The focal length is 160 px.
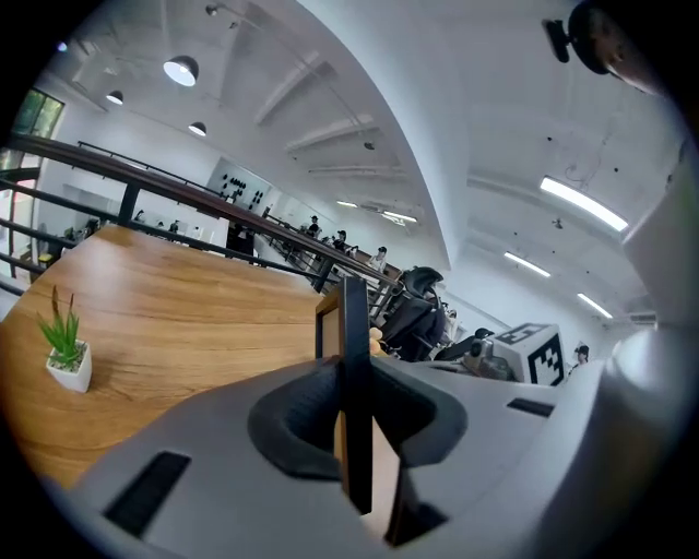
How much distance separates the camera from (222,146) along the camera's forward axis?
322.7 cm

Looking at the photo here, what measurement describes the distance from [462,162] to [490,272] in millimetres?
3429

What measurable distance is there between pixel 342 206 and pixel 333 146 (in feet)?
7.258

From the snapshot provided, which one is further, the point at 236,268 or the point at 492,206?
the point at 492,206

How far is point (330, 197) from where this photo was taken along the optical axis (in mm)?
5534

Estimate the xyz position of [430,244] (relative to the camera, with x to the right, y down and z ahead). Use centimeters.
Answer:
(251.7, -104.5, 474.6)

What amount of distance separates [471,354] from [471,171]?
3.605m

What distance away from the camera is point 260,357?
0.301 metres

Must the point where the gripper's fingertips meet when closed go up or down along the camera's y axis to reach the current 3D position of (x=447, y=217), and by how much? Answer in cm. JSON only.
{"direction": "up", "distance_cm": 108.4}

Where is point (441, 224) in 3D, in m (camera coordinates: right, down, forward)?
(1.512, -0.877, 2.428)

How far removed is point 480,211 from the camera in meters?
2.987

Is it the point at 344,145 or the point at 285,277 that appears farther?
the point at 344,145

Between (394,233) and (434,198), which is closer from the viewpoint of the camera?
(434,198)

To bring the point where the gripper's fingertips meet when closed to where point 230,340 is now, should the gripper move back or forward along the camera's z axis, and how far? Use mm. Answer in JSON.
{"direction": "forward", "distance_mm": 184}

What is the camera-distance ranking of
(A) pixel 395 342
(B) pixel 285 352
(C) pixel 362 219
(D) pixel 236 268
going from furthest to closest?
(C) pixel 362 219 → (A) pixel 395 342 → (D) pixel 236 268 → (B) pixel 285 352

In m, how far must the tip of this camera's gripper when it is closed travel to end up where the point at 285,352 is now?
0.323

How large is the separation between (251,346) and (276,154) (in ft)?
20.091

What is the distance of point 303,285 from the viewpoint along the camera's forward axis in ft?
2.931

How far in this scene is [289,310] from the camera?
55.8 centimetres

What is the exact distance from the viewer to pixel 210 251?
680 millimetres

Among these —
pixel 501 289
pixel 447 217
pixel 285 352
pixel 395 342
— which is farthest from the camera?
pixel 501 289

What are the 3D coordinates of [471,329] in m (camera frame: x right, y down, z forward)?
(3.526, 1.498, 4.026)

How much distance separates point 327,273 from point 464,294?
464.2 centimetres

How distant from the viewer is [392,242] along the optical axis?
5207mm

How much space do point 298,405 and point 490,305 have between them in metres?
5.577

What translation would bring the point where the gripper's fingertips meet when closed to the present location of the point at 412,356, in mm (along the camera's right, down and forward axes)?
(573, 679, 1277)

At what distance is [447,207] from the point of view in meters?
2.325
